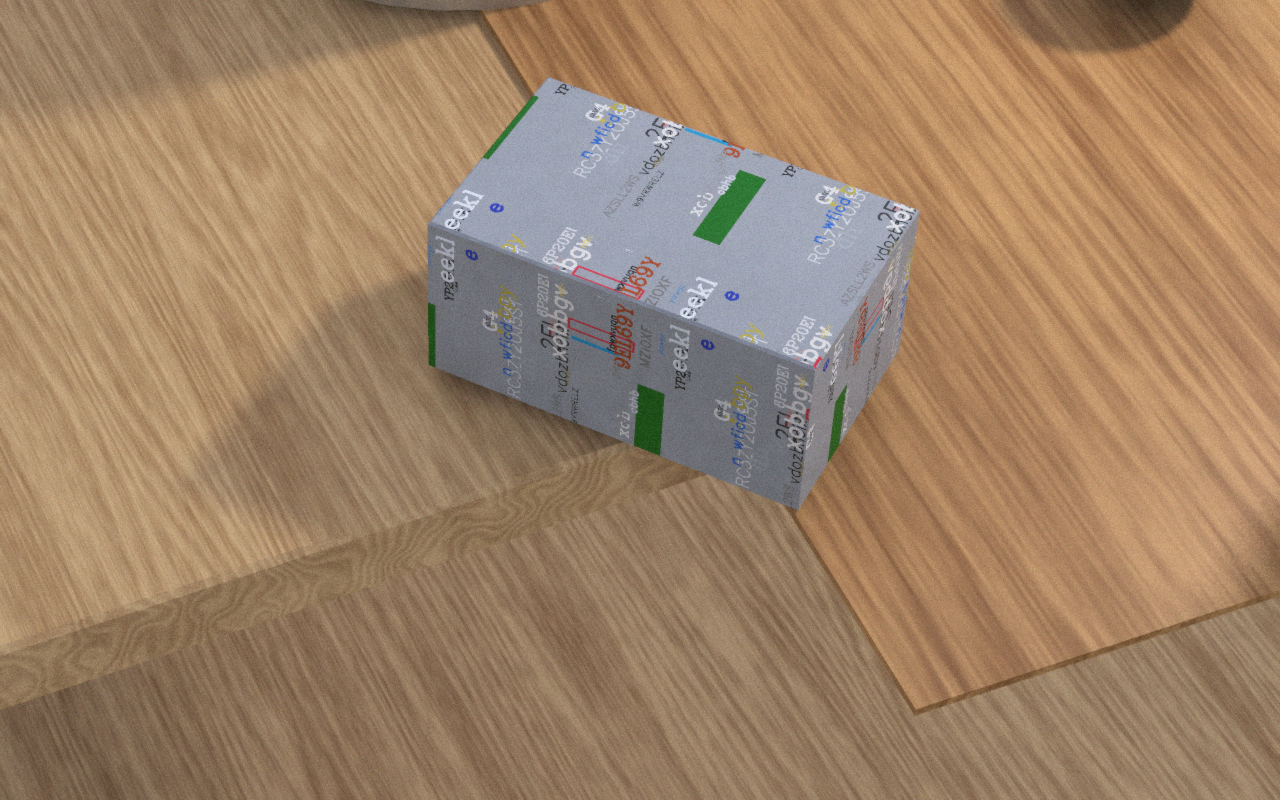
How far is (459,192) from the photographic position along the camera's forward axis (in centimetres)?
91.8

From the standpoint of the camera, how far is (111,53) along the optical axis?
1.051 meters

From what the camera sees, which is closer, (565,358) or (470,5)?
(565,358)

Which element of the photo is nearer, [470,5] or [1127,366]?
[1127,366]

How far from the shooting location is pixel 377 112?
3.400 ft

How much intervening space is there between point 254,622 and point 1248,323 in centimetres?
32.3

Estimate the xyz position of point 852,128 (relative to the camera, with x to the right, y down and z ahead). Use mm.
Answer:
(71, -90, 1037)

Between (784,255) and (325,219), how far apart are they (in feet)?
0.562

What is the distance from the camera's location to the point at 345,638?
1.989 metres

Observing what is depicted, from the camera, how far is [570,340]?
913 mm

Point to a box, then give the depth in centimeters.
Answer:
(669,289), 89.3 centimeters

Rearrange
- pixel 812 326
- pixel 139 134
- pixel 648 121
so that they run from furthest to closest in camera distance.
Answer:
pixel 139 134 → pixel 648 121 → pixel 812 326

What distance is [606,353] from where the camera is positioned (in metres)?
0.910

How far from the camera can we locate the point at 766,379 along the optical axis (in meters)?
0.886

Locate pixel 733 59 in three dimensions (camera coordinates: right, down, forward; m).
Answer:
(0.032, -0.115, 1.059)

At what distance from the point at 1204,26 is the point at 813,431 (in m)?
0.272

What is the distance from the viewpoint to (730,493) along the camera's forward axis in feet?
6.859

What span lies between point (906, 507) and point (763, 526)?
1153 mm
